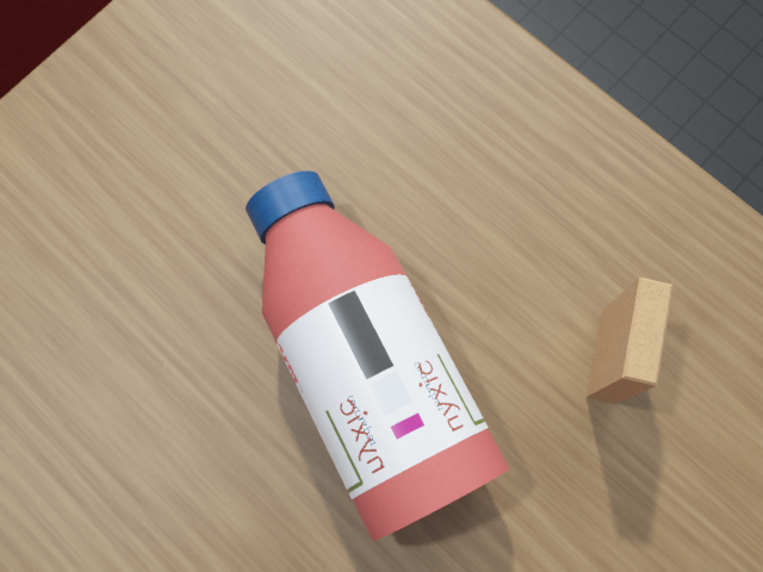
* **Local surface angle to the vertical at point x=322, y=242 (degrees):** 61
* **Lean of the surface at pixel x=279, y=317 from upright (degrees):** 36
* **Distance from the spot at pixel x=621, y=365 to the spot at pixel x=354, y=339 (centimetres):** 8.6
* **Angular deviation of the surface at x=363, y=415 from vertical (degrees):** 66
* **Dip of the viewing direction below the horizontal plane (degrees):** 76
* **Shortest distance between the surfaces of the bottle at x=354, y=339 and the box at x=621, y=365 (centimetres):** 4.2
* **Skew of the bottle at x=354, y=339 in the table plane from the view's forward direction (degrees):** 24
